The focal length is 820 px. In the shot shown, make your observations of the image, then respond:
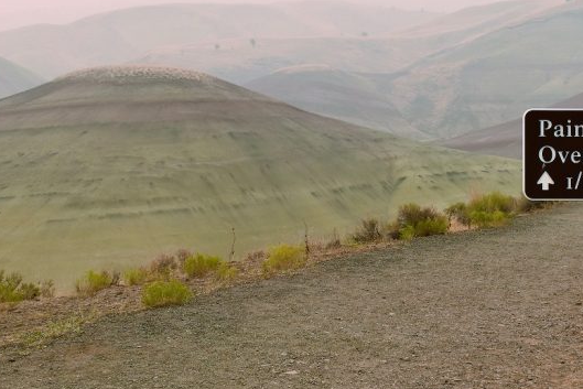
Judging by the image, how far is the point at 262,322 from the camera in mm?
10734

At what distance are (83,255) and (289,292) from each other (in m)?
49.8

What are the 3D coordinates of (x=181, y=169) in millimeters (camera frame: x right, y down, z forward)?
(-10163, -2385, 76625)

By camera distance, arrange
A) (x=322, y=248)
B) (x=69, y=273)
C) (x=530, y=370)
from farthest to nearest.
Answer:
(x=69, y=273) > (x=322, y=248) > (x=530, y=370)

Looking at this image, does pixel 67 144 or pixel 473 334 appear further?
pixel 67 144

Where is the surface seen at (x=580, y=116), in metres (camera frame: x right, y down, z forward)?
(1.93, -0.52, 5.36)

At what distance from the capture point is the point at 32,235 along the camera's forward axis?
63.9 metres

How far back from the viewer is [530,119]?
5.34 metres

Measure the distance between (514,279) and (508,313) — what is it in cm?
244

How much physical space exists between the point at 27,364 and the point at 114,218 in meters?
57.9

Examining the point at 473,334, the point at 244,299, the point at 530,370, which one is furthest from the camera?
the point at 244,299

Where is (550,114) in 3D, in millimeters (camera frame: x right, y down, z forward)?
(1726, -534, 5344)

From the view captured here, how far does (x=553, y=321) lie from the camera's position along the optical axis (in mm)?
9956

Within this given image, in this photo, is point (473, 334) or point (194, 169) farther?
point (194, 169)

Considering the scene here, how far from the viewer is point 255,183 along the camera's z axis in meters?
77.7

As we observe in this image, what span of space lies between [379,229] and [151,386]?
35.6 ft

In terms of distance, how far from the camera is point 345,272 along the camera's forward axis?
13922mm

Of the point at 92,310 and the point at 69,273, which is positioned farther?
the point at 69,273

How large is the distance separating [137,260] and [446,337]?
50.3 m

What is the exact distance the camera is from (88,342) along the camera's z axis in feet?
33.5

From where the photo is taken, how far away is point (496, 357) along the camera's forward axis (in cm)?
852

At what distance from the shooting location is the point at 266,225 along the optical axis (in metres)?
70.6

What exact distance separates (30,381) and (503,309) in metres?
5.83
